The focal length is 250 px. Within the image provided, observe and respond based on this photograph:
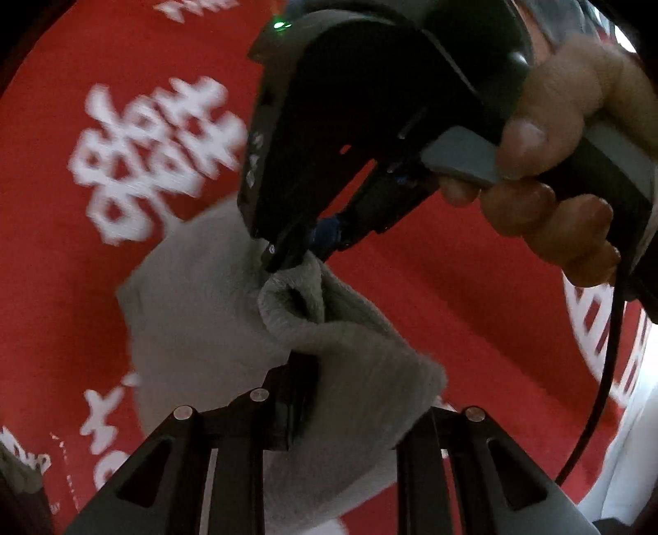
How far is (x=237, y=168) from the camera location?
24.9cm

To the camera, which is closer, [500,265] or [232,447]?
[232,447]

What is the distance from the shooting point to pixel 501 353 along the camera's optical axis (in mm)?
166

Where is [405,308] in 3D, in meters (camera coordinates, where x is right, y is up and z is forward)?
(0.058, -0.024, 0.195)

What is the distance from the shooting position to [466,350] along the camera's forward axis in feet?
0.56

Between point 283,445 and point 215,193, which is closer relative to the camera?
point 283,445

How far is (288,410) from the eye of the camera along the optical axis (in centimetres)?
7.2

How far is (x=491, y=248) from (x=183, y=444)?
0.872 ft

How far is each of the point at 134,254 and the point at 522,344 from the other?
15.47 inches

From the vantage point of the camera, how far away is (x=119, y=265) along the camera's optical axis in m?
0.21

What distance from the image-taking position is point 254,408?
0.07m

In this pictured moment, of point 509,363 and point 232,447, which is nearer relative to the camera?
point 232,447

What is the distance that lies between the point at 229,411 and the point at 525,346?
0.720 feet

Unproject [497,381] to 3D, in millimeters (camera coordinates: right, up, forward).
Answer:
(130, -80, 156)

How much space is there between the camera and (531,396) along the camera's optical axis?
142 millimetres

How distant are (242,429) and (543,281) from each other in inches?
10.40

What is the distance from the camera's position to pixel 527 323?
0.17 m
